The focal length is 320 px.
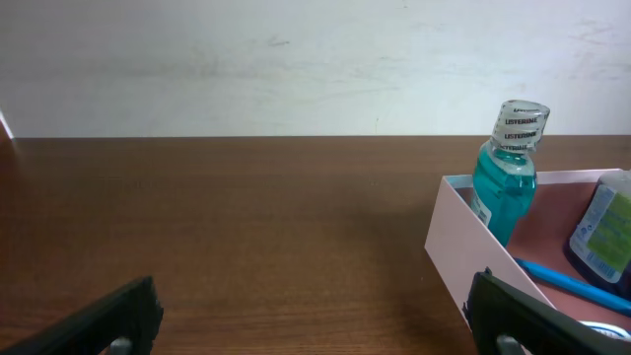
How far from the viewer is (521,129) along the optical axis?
0.231m

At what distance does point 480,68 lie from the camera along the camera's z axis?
22.76 inches

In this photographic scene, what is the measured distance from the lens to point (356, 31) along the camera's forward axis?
0.540m

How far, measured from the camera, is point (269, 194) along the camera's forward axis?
0.448 meters

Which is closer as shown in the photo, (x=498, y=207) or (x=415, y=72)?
(x=498, y=207)

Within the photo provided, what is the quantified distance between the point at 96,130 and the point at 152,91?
14.6 centimetres

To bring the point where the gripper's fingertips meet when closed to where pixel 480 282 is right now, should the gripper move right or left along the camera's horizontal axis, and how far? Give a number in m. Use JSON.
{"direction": "right", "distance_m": 0.047}

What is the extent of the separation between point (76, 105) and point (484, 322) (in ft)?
2.359

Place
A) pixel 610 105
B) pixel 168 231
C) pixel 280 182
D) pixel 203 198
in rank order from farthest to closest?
pixel 610 105 > pixel 280 182 > pixel 203 198 > pixel 168 231

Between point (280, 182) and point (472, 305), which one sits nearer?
point (472, 305)

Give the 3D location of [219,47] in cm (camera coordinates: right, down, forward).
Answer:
(-16.6, -22.4, 54.5)

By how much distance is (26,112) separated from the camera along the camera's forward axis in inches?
23.17

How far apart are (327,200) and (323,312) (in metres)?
0.176

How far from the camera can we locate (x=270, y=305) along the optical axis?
0.954 feet

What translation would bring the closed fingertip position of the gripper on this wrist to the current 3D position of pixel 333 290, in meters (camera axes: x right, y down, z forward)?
(0.018, 0.074, 0.212)

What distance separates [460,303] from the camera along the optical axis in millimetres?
284

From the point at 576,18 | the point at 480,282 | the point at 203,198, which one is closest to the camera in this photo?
the point at 480,282

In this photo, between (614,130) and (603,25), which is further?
(614,130)

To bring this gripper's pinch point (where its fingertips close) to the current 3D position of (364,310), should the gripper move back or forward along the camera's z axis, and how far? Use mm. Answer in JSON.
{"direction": "forward", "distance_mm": 192}

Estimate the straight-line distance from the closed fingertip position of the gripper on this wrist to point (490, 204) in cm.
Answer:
21.3

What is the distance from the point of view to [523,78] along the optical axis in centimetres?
58.9

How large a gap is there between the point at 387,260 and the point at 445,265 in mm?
58

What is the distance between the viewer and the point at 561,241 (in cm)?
36.2

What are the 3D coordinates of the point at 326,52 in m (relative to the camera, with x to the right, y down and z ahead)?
(0.018, -0.218, 0.555)

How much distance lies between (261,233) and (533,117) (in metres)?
0.288

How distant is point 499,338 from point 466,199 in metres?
0.250

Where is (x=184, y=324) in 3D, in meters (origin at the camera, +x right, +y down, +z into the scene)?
(-0.113, 0.126, 0.273)
